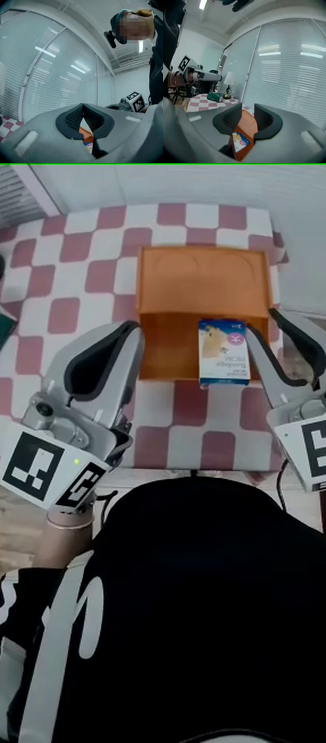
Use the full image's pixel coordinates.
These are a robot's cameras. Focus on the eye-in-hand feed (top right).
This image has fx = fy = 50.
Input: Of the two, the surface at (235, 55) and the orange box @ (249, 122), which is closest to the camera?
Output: The orange box @ (249, 122).
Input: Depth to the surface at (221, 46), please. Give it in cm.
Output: 197.7 centimetres.
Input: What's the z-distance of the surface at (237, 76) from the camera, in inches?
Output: 34.0 inches.
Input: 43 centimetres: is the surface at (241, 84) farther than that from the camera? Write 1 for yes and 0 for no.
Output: 1
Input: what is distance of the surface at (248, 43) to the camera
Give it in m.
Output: 0.830 metres.
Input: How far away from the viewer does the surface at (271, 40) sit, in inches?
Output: 19.9 inches.
